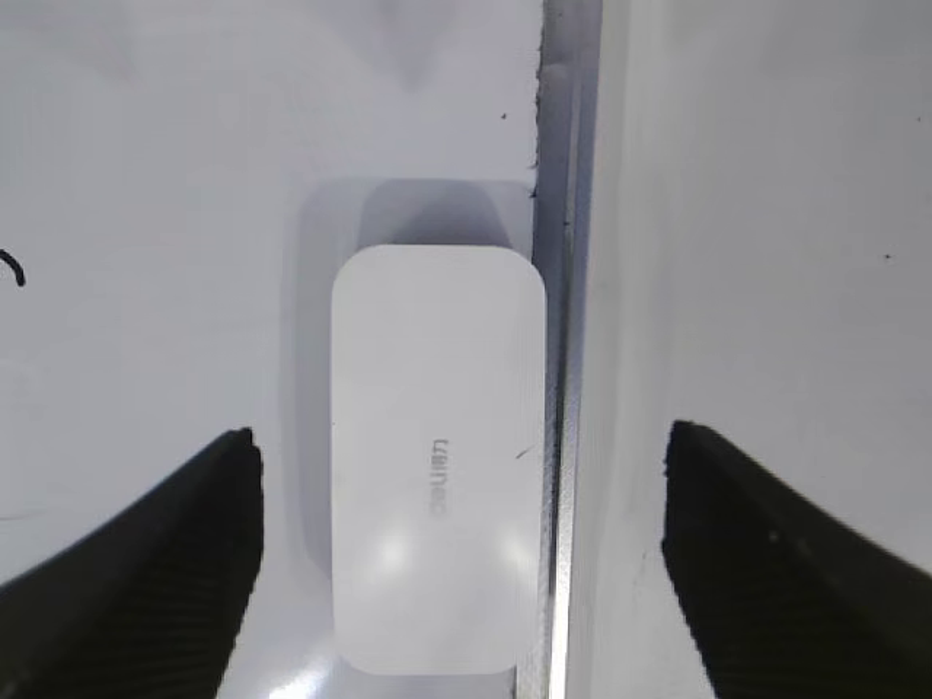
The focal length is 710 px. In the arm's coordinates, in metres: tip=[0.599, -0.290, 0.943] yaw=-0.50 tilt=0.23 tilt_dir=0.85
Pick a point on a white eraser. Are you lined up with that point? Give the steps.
White eraser: pixel (439, 324)
Where the gripper would land: (441, 350)
Error right in the image ≈ -0.001 m
Error up in the image ≈ 0.008 m
Image right, in the arm's axes = (cos(yaw), sin(yaw)) = (cos(-0.50), sin(-0.50)) = (0.878, -0.479)
Image up, in the arm's axes = (-sin(yaw), cos(yaw)) = (0.479, 0.878)
Move = error right × image right + error up × image up = -0.001 × (0.878, -0.479) + 0.008 × (0.479, 0.878) = (0.003, 0.008) m
New position = tip + move = (0.599, -0.290) + (0.003, 0.008) = (0.602, -0.282) m
Length of the move = √(0.003² + 0.008²) = 0.009 m
Lined up (within 0.02 m)? 0.009 < 0.02, so yes
